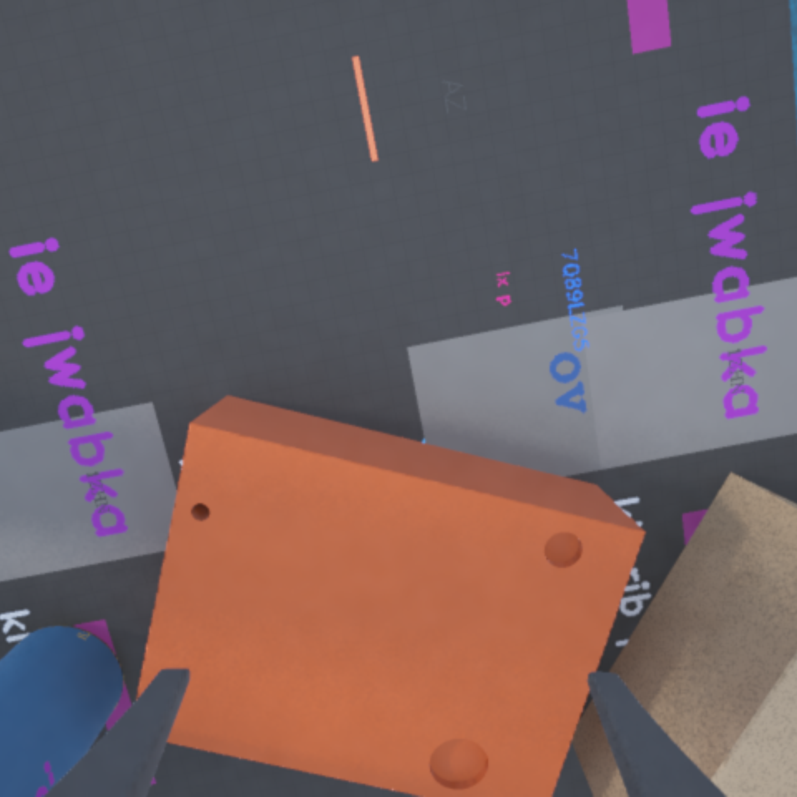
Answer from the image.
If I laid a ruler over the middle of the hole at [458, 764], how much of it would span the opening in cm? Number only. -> 2.3
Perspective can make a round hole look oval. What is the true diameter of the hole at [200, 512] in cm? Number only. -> 0.7
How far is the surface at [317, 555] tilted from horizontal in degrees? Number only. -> 0
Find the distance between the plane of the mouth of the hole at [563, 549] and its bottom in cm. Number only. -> 0.4
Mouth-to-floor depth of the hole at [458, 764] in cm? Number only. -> 0.4
